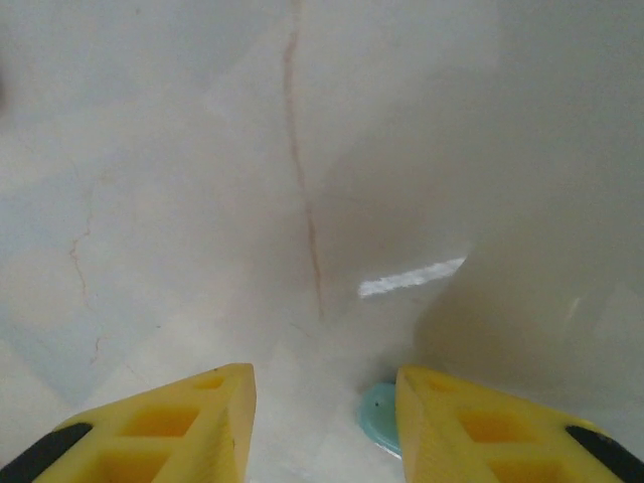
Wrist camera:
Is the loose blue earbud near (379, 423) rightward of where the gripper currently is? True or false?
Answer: true
